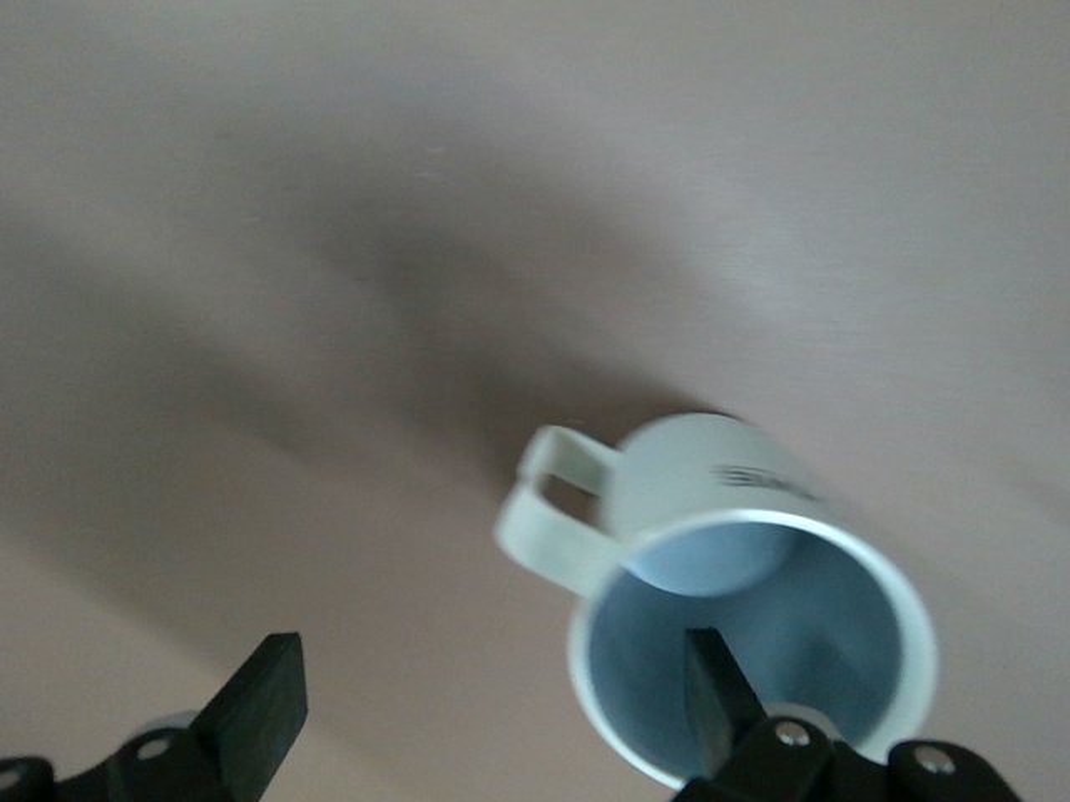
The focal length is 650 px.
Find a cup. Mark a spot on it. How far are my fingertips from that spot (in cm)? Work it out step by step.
Where the fingertips would meet: at (496, 639), depth: about 16.4 cm
Cup: at (753, 502), depth: about 14.9 cm
Forward = object depth - fingertip depth = 14.9 - 16.4 = -1.5 cm
Right of the fingertips: about 6.0 cm
Down from the fingertips: about -3.7 cm
Distance = sqrt(forward^2 + right^2 + down^2) = sqrt((-1.5)^2 + 6.0^2 + (-3.7)^2) = 7.2 cm
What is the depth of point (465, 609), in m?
0.270
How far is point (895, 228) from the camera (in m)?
0.211
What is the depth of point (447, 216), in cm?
22.8
